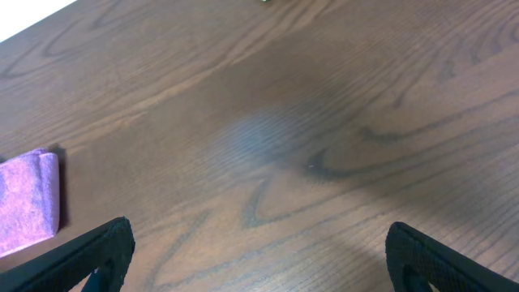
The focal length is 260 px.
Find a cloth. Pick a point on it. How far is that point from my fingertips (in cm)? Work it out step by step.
Where the fingertips would meet: at (256, 241), depth ~ 9.5 cm
Cloth: at (29, 173), depth ~ 35.1 cm
Forward = object depth - fingertip depth = 35.1 - 9.5 = 25.6 cm
Right of the fingertips ~ -30.6 cm
Down from the fingertips ~ 0.3 cm
Straight-line distance = sqrt(forward**2 + right**2 + down**2) = sqrt(25.6**2 + (-30.6)**2 + 0.3**2) = 39.9 cm
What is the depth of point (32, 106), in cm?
44.7
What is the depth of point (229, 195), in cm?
31.7
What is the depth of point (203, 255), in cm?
29.8
